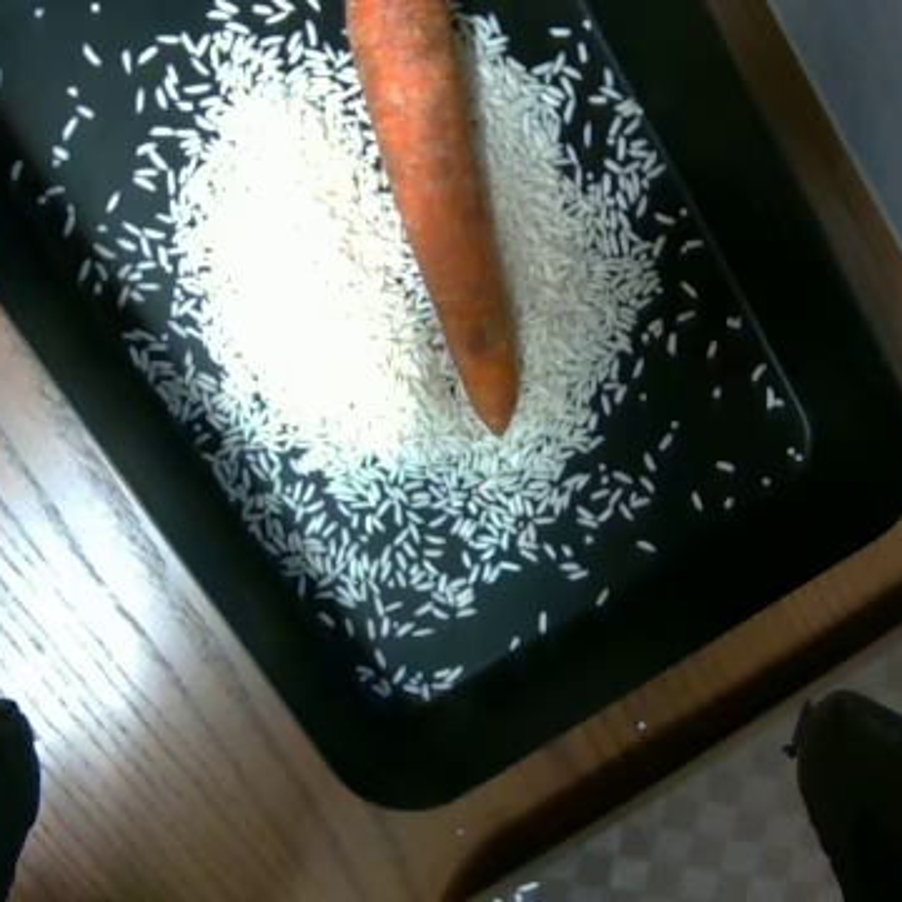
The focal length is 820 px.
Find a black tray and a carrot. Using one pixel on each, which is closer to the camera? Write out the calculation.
Black tray: at (414, 752), depth ~ 25.0 cm
Carrot: at (409, 129), depth ~ 21.1 cm
Comparison: 21.1 < 25.0
Closer to the camera: carrot
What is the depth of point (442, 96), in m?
0.209
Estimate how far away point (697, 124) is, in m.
0.226
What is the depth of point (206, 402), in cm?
24.2
